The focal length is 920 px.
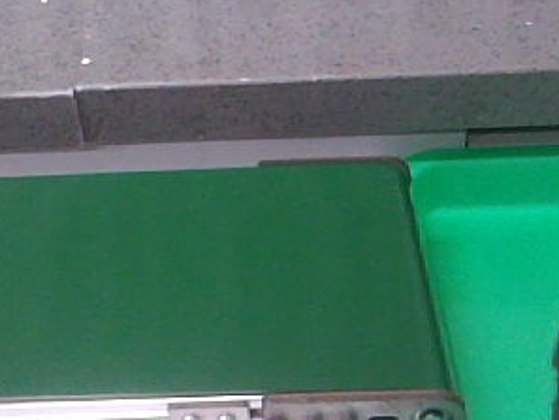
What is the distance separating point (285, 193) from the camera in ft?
1.562

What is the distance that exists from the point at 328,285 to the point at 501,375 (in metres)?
0.112

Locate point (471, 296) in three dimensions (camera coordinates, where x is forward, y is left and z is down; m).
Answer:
(0.517, -0.105, 0.047)

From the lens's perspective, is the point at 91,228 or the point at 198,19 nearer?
the point at 91,228

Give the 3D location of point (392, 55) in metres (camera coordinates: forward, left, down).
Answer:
(0.529, -0.064, -0.088)

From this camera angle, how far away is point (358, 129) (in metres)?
0.536

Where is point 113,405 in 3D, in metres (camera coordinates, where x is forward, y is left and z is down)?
(0.383, 0.069, 0.081)

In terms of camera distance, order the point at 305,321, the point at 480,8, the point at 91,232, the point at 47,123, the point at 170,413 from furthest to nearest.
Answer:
the point at 480,8
the point at 47,123
the point at 91,232
the point at 305,321
the point at 170,413

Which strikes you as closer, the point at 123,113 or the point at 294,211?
the point at 294,211

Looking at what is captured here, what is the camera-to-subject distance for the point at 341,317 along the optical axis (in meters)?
0.415

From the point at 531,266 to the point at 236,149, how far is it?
0.589ft

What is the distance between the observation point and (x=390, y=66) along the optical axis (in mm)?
520

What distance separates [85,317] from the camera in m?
0.418

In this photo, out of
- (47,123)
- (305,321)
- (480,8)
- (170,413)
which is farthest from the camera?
(480,8)

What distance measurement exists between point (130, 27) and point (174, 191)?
0.453ft

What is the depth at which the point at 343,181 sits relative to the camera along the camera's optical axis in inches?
18.97

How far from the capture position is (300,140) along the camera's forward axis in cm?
54.0

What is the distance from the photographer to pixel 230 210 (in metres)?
0.468

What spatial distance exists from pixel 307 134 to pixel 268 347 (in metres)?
0.171

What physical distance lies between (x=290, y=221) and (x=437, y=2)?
198 mm

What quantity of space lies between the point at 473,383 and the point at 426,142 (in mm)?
149

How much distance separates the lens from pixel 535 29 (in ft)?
1.787
